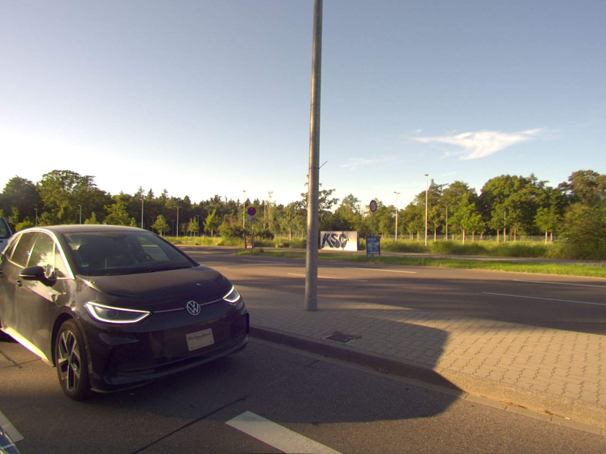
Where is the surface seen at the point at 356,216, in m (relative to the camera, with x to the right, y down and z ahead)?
(6.88, -1.27, 49.59)

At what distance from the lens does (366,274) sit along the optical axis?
1280cm

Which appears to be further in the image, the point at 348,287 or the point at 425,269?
the point at 425,269

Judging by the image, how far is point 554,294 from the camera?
895 centimetres

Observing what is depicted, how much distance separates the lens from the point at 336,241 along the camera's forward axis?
28850 mm

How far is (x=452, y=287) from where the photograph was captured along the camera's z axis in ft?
32.7

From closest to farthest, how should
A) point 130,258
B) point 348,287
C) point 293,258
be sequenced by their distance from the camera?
point 130,258 → point 348,287 → point 293,258

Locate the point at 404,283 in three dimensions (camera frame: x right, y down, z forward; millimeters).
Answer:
(2750, 1494, 10525)

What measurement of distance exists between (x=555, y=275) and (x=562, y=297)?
6509mm

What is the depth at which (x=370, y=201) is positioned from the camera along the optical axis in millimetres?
18727

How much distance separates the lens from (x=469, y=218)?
43.2m

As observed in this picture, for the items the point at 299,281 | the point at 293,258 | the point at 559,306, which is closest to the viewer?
the point at 559,306

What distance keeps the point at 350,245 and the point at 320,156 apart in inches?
880

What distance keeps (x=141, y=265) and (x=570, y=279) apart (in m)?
13.2

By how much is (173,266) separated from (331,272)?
953 cm

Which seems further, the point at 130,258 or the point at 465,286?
the point at 465,286

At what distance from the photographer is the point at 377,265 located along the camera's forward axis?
58.7 feet

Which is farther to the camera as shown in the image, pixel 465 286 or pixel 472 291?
pixel 465 286

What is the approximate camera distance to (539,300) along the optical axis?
8.02 meters

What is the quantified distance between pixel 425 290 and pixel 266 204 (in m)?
49.7

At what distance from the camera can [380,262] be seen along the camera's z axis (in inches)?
724

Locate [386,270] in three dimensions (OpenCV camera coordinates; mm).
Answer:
(3102, 1589, 14374)

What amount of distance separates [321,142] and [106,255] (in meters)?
3.70
